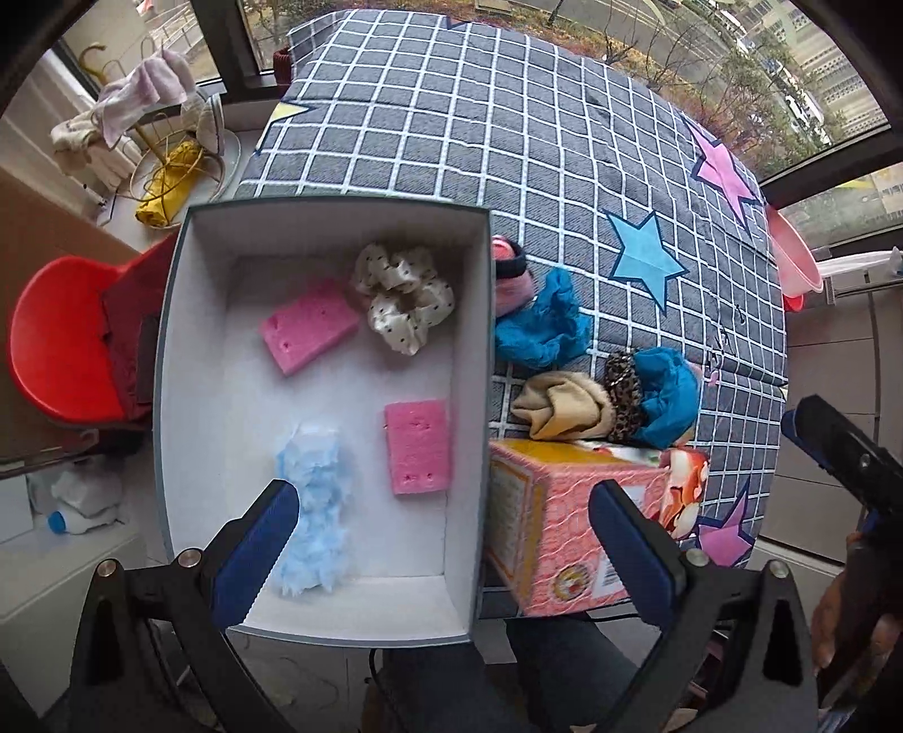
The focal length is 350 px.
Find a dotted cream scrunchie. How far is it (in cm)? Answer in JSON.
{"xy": [403, 296], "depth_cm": 25.4}
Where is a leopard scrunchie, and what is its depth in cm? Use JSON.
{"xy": [623, 394], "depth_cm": 27.6}
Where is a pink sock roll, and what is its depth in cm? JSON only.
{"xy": [508, 282], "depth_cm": 25.4}
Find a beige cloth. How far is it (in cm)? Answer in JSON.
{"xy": [564, 406], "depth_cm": 26.0}
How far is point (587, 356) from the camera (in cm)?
31.3
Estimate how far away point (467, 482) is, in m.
0.223
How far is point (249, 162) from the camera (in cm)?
25.8
